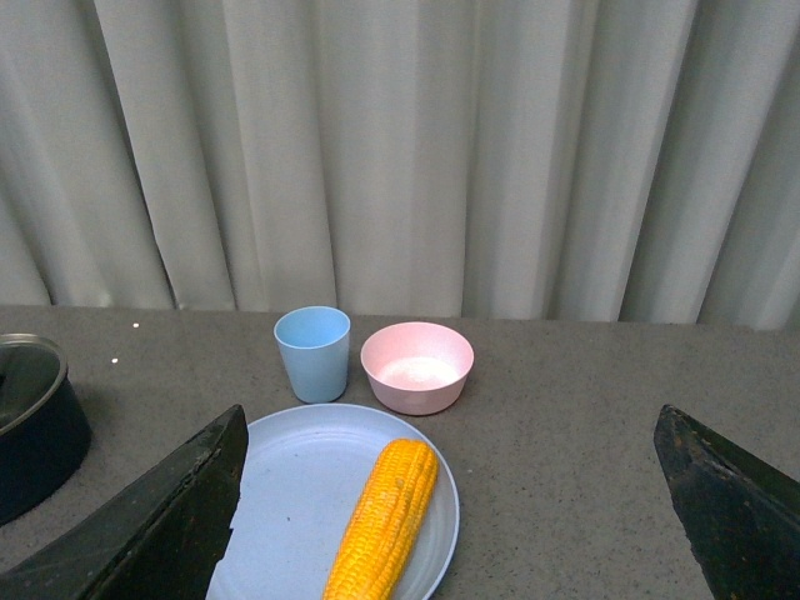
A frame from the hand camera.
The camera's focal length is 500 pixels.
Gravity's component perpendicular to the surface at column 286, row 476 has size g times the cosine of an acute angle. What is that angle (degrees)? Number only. 1
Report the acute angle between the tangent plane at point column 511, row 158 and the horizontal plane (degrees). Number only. 87
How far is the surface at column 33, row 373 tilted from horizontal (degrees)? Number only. 63
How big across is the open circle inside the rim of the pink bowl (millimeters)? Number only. 112
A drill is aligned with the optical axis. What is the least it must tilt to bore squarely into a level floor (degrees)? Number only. 60
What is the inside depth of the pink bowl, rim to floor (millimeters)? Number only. 42
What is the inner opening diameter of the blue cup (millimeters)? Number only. 69
